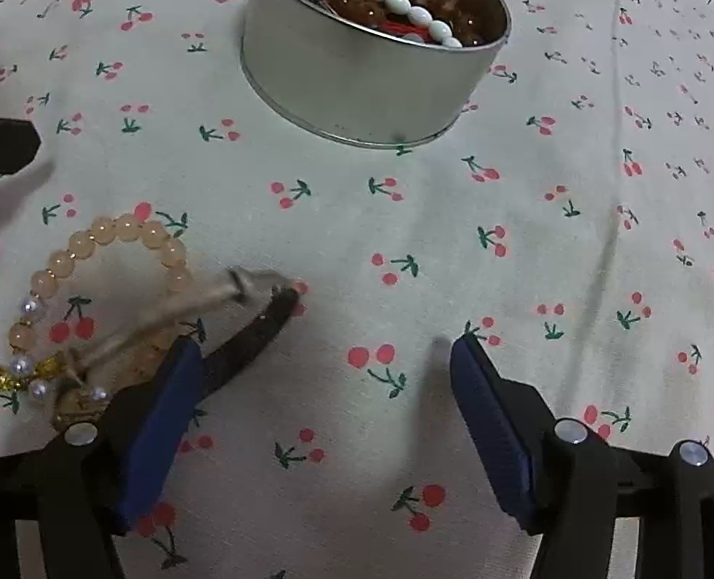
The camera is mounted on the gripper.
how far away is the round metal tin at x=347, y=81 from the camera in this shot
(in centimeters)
13.0cm

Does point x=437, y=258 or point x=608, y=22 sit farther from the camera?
Point x=608, y=22

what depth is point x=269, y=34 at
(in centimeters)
12.8cm

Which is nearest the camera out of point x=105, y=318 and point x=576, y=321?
Point x=105, y=318

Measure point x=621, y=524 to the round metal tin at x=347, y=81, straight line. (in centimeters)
16.7cm

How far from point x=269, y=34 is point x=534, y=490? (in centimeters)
14.5cm

